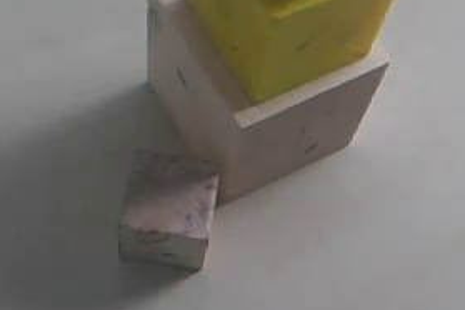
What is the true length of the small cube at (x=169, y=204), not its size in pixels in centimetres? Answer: around 5.3 centimeters
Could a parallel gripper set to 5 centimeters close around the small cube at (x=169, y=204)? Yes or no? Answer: yes
